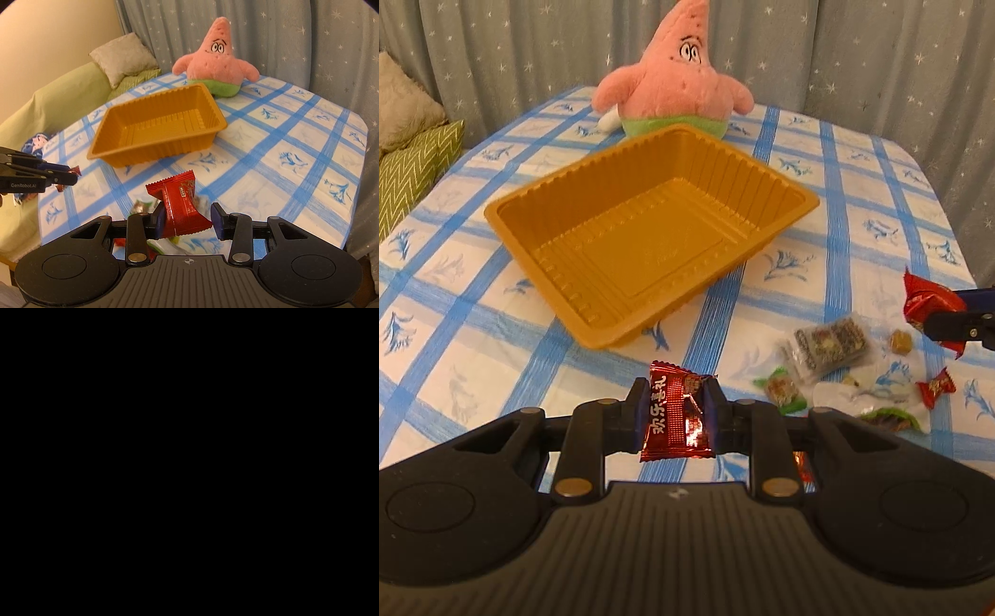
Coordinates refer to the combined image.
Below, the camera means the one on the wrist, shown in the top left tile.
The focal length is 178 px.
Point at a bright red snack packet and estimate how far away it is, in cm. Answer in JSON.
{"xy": [181, 205], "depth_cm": 13.2}
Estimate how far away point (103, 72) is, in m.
1.152
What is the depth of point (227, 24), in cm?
36.8
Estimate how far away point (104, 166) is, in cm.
37.0
